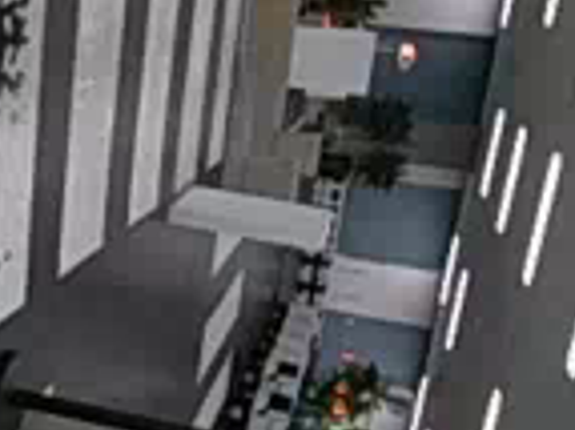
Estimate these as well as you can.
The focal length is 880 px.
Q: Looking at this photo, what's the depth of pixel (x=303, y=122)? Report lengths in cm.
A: 997.0 centimeters.
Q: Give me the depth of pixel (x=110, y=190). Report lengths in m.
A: 3.818 meters.
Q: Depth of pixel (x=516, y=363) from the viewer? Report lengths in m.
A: 8.480 meters.
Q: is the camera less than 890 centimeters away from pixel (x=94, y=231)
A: Yes.
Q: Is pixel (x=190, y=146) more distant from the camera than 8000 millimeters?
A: No.
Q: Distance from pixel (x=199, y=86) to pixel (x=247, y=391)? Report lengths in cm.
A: 528.3 centimeters.
